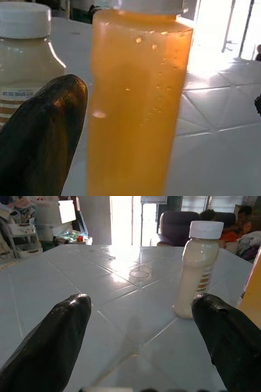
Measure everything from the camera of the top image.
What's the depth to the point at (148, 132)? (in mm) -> 155mm
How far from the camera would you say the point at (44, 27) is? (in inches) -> 8in
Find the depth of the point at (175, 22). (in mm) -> 139mm
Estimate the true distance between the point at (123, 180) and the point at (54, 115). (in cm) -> 11cm
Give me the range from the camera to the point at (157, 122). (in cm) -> 15cm
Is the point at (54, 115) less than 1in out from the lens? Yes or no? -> no
